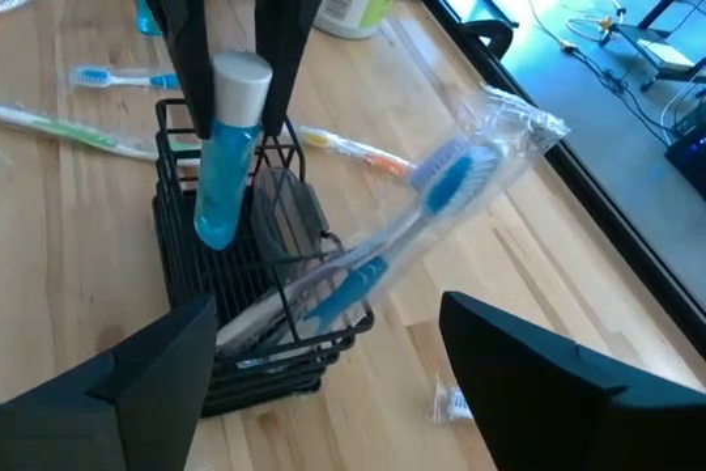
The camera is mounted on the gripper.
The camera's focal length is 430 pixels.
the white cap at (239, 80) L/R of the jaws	Left
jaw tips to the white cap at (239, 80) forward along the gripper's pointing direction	6.0 centimeters
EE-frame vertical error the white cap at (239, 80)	Up by 5.4 centimeters
